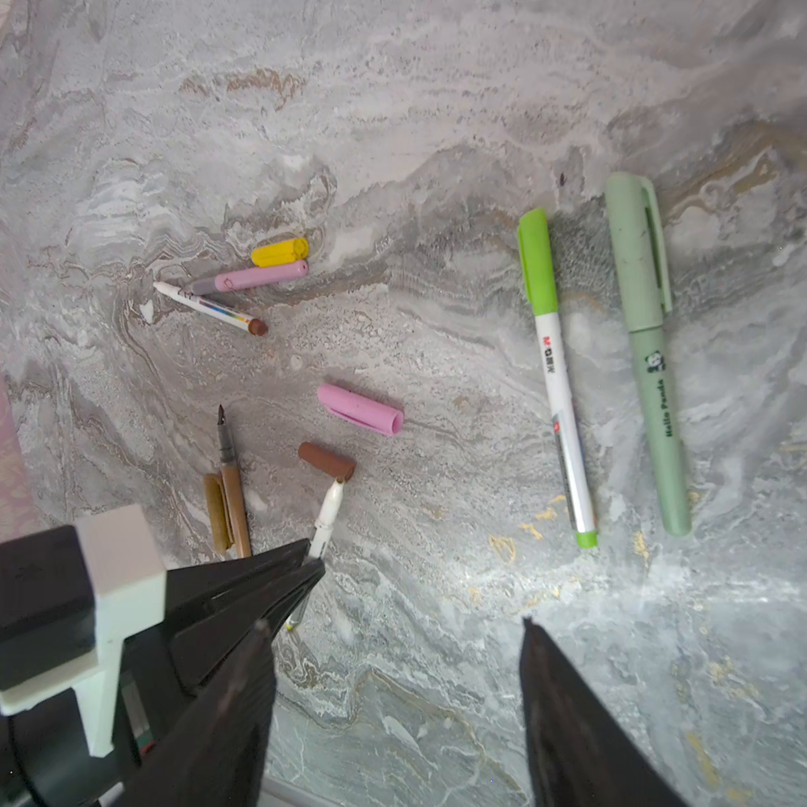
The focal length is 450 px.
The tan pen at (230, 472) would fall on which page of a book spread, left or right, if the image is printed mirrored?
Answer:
right
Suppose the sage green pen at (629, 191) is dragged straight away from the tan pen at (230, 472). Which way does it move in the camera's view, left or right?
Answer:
right
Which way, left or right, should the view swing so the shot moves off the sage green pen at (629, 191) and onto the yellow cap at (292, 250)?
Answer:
left
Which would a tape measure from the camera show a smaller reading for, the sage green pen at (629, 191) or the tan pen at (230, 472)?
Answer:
the sage green pen
